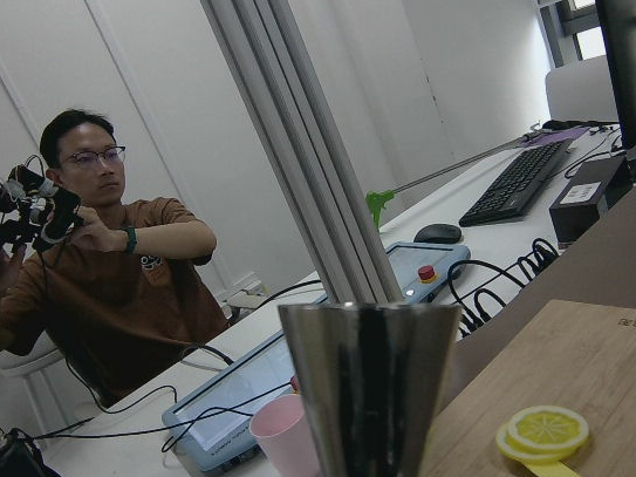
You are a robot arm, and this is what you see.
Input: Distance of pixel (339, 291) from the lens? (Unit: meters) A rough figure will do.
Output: Looks like 0.48 meters.
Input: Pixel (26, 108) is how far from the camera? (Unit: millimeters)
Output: Depth: 2065 millimeters.
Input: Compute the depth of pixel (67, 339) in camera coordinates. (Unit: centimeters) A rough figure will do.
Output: About 144 centimeters.
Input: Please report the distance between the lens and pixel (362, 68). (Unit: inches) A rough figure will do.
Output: About 100 inches.
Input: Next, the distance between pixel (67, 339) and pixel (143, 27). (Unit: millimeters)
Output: It's about 1462 millimeters.
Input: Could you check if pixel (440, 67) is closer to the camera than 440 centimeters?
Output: yes
